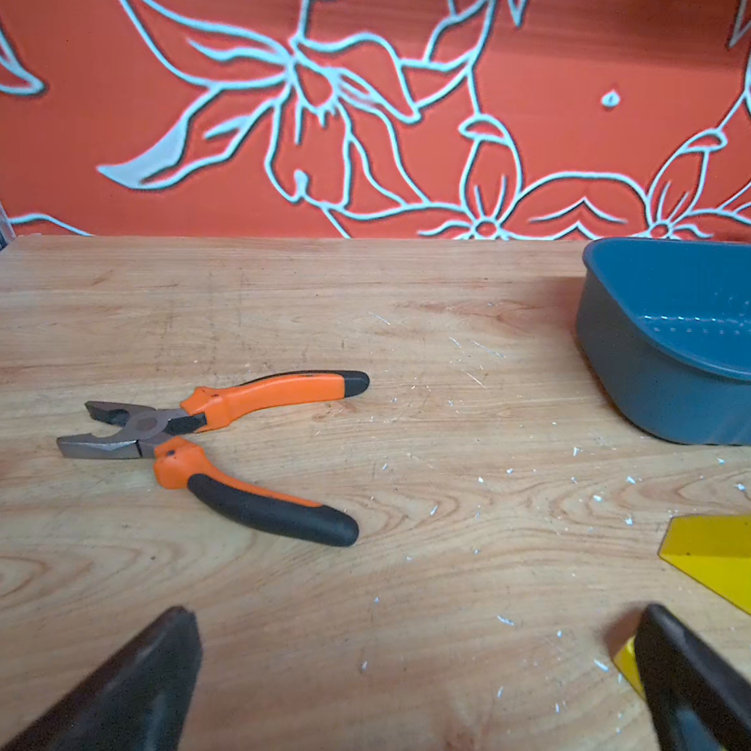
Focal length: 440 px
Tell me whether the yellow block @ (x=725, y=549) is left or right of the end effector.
Right
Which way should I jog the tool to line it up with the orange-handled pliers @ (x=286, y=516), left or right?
Left
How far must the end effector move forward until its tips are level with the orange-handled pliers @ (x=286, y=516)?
0.088 m
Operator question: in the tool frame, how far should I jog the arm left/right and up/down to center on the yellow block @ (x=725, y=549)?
Right: 0.139 m and down: 0.065 m
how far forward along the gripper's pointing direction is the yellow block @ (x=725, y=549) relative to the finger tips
0.081 m
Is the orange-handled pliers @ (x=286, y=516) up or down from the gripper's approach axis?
Down
